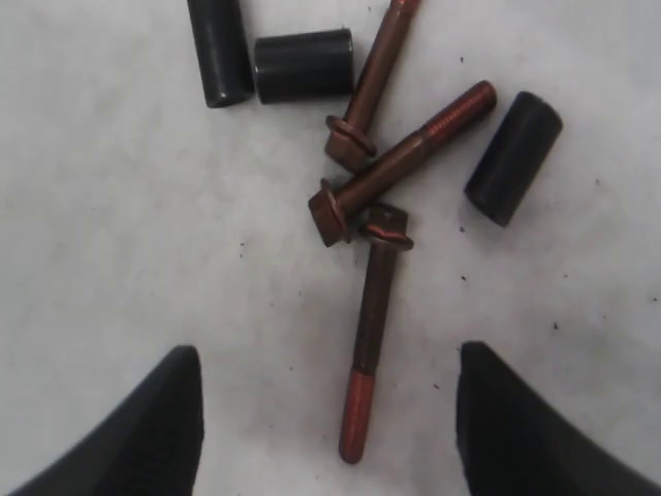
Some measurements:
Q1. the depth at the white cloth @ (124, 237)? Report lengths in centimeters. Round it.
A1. Maybe 16 cm.

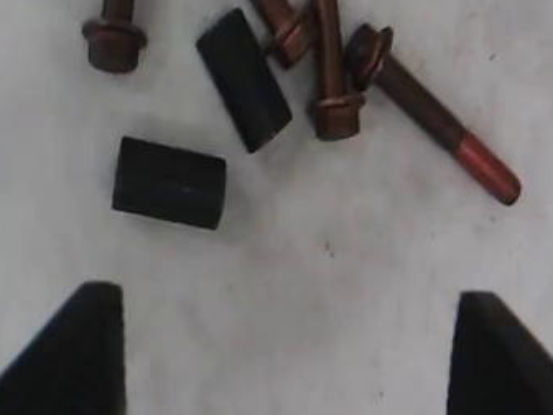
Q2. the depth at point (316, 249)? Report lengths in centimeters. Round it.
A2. Maybe 25 cm.

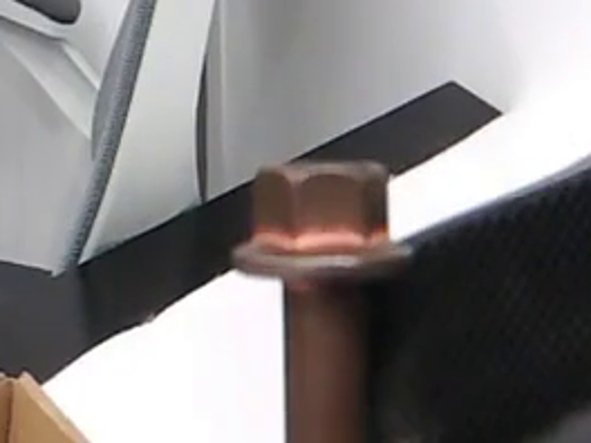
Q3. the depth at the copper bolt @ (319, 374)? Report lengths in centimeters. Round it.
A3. Maybe 10 cm.

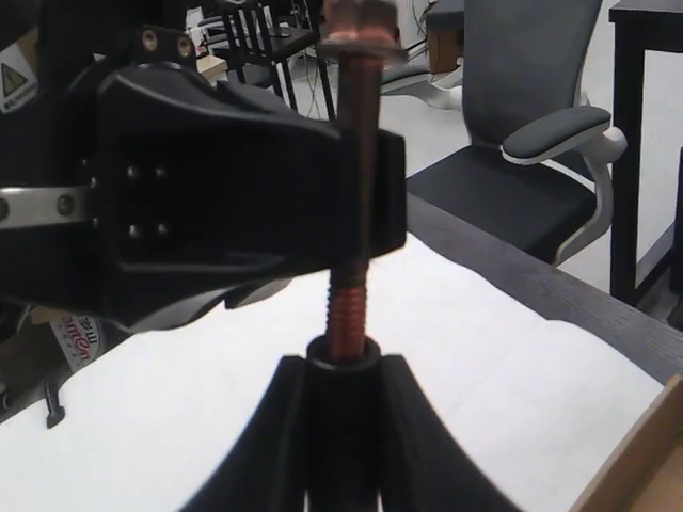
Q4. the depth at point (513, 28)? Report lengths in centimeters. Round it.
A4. Maybe 115 cm.

